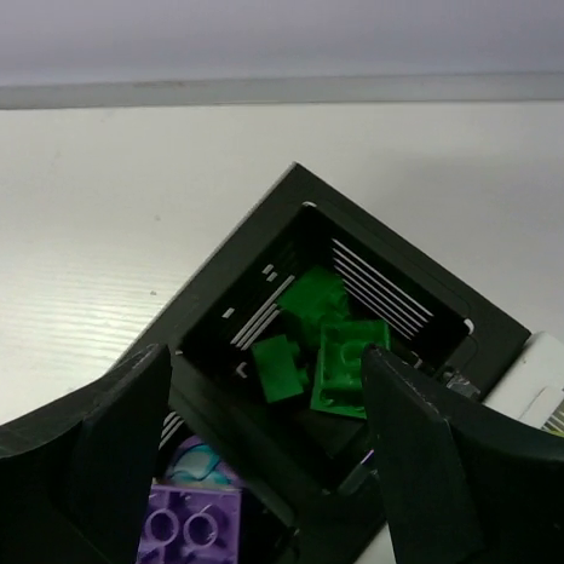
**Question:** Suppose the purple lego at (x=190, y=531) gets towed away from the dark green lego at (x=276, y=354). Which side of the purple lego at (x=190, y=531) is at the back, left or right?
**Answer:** right

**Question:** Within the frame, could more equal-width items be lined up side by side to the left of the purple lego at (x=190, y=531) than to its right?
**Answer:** no

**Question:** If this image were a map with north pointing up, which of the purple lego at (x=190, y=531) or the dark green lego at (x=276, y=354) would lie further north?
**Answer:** the dark green lego

